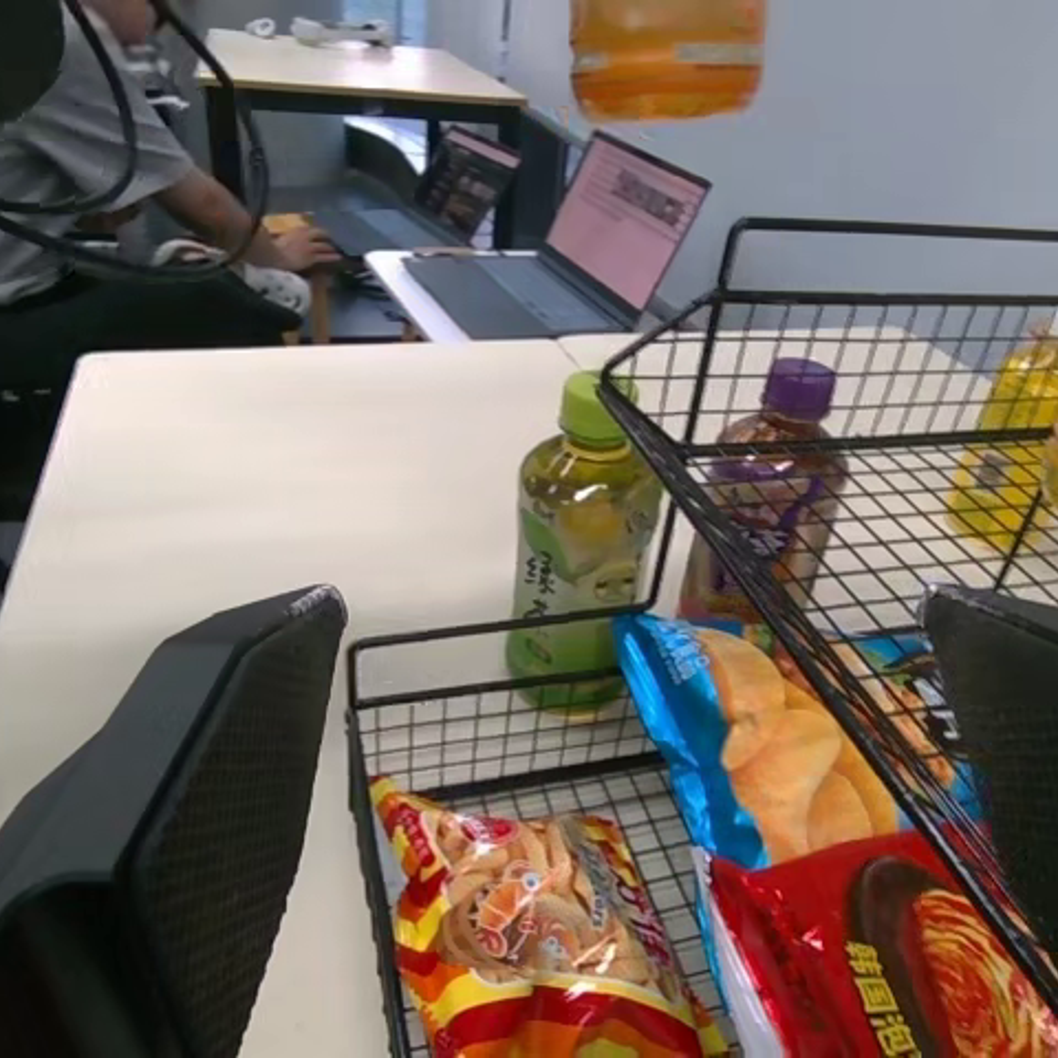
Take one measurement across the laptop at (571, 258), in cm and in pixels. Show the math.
Actual span ≈ 37.3 cm
Edges: (465, 332), (693, 176)
Span in the image = sqrt((693 - 465)^2 + (332 - 176)^2) = 276 px
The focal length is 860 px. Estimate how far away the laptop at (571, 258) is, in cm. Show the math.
Depth = focal length * actual span / span in the image = 860 * 37.3 / 276 = 116.2 cm
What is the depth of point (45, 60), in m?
0.27
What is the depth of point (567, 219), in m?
1.33
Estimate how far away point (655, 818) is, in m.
0.34
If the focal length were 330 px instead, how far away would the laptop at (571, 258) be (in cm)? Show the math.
Depth = focal length * actual span / span in the image = 330 * 37.3 / 276 = 44.6 cm
